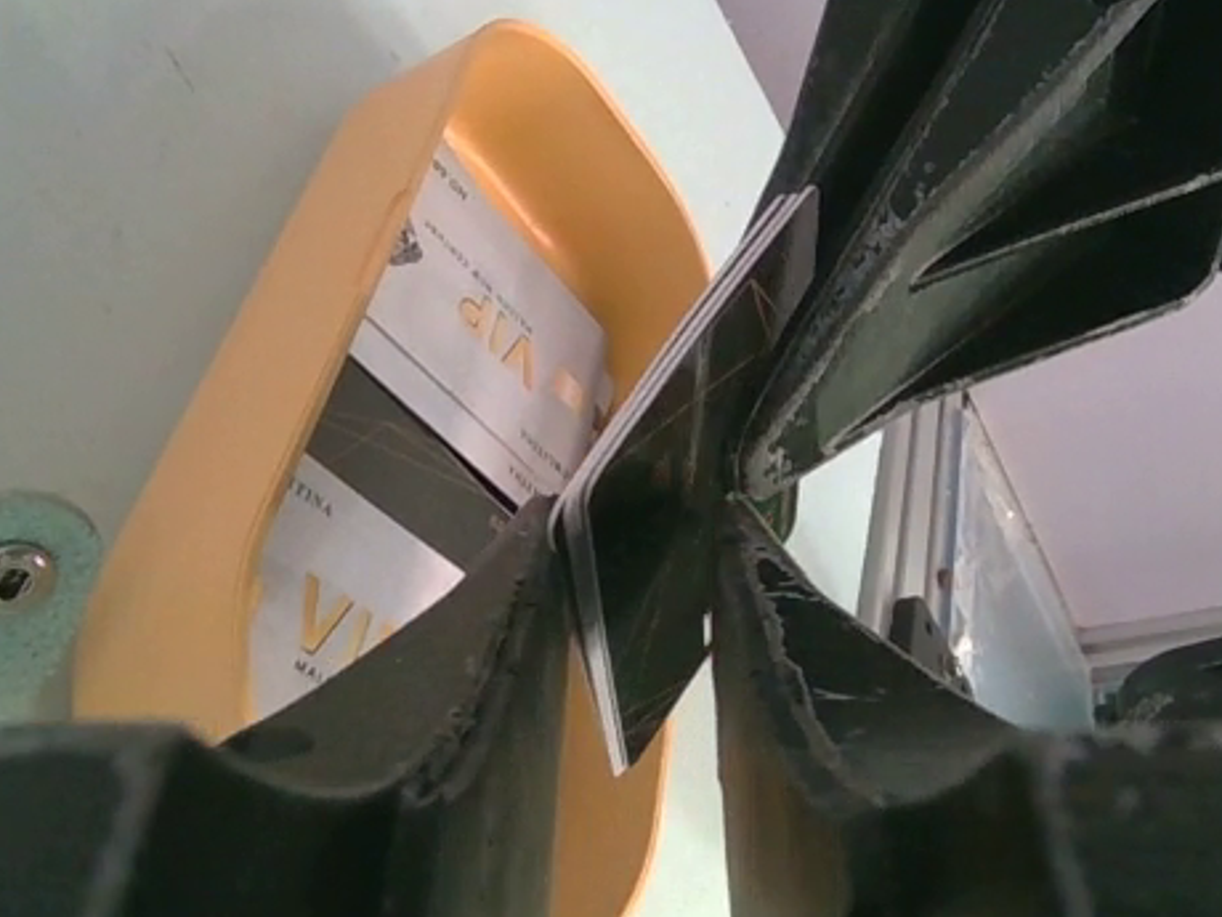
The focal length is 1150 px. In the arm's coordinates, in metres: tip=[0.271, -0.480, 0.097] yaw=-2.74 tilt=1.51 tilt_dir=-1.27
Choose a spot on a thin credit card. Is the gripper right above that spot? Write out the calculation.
Thin credit card: at (633, 519)
Spot straight below the gripper: (639, 519)
Error right in the image ≈ -0.007 m
Error up in the image ≈ -0.004 m
Image right, in the arm's axes = (cos(yaw), sin(yaw)) = (cos(-2.74), sin(-2.74)) = (-0.920, -0.391)
Image up, in the arm's axes = (-sin(yaw), cos(yaw)) = (0.391, -0.920)
Move = error right · image right + error up · image up = -0.007 · (-0.920, -0.391) + (-0.004) · (0.391, -0.920) = (0.005, 0.006) m
Target = tip + move = (0.271, -0.480) + (0.005, 0.006) = (0.276, -0.474) m
Distance to move = √(0.005² + 0.006²) = 0.008 m
Lined up (within 0.02 m)? 0.008 < 0.02, so yes
